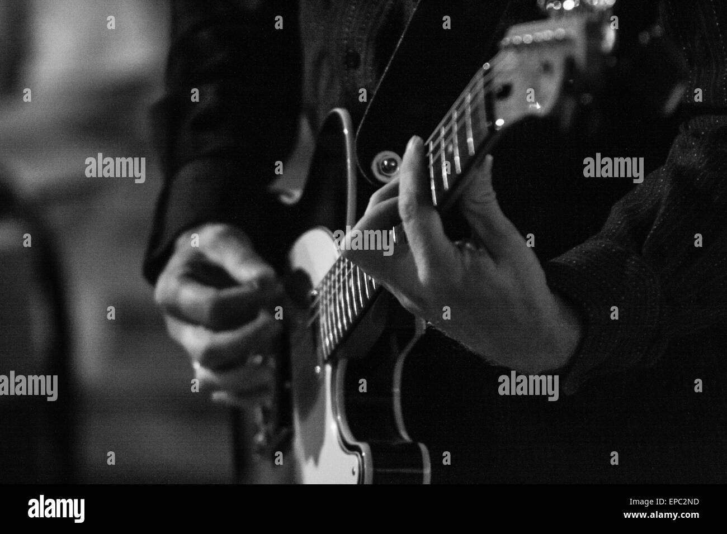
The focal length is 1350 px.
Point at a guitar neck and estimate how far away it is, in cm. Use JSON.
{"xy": [476, 126], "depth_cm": 118.6}
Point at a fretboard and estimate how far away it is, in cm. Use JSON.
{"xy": [444, 176], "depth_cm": 124.4}
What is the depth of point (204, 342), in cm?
153.4
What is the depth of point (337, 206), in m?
1.442
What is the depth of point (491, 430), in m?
1.436
